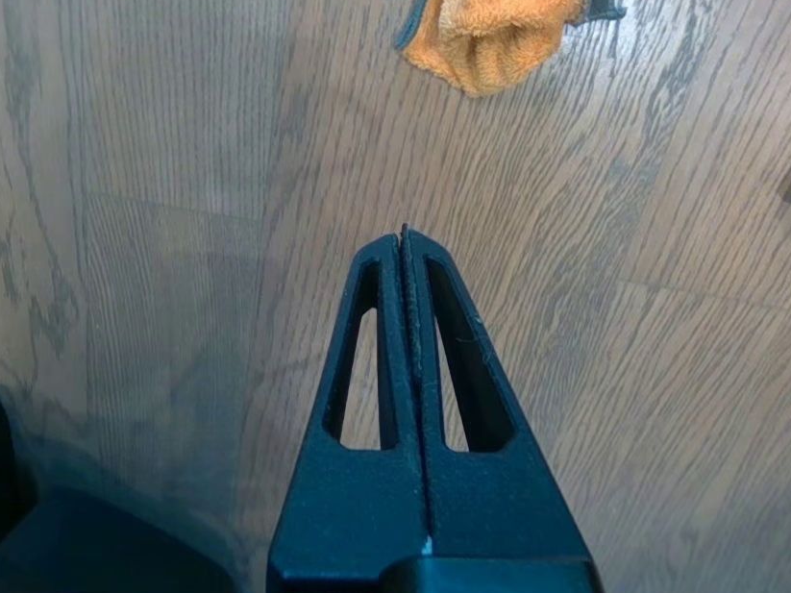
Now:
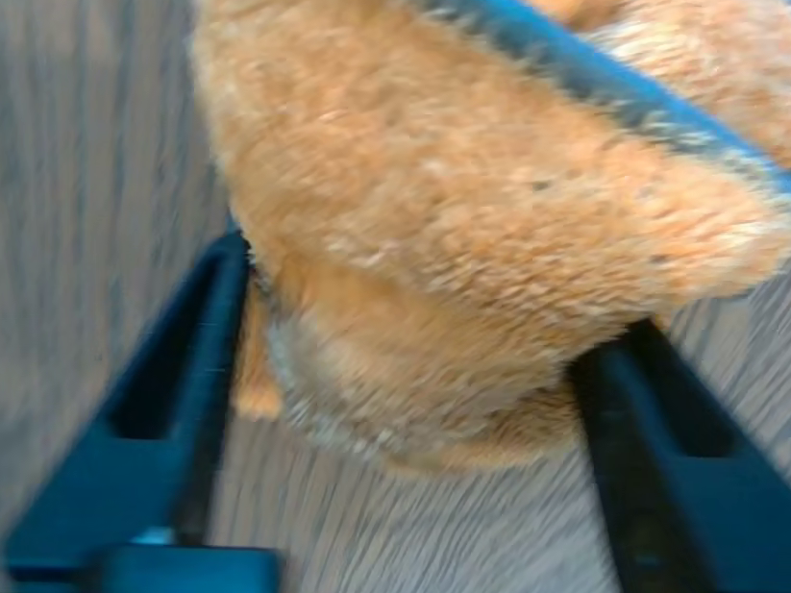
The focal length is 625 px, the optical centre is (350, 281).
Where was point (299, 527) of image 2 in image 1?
[439, 144]
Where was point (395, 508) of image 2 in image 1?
[485, 129]
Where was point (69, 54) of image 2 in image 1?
out of view
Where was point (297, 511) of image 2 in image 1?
[440, 133]
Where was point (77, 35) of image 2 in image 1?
out of view
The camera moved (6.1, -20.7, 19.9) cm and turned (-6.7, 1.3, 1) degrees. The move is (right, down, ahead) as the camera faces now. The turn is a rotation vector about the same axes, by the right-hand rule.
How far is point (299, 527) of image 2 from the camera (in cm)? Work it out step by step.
In image 1: (439, 144)
Lens distortion: small
Corrected for the turn = (439, 144) rotated by (6.7, -1.3, -1) degrees = (424, 64)
Shift in y = 64 - 527 = -463 px
Pixels from centre = 64 - 281 = -217 px
Depth = (focal length * move down - pixels from centre * move ahead) / shift = (625 * (-20.7) - (-217) * 19.9) / (-463) = (-12937.5 - (-4318.3)) / (-463) = -8619.2 / (-463) = 18.6 cm
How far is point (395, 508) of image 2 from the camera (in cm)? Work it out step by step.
In image 1: (485, 129)
Lens distortion: small
Corrected for the turn = (485, 129) rotated by (6.7, -1.3, -1) degrees = (471, 48)
Shift in y = 48 - 508 = -460 px
Pixels from centre = 48 - 281 = -233 px
Depth = (focal length * move down - pixels from centre * move ahead) / shift = (625 * (-20.7) - (-233) * 19.9) / (-460) = (-12937.5 - (-4636.7)) / (-460) = -8300.8 / (-460) = 18.0 cm
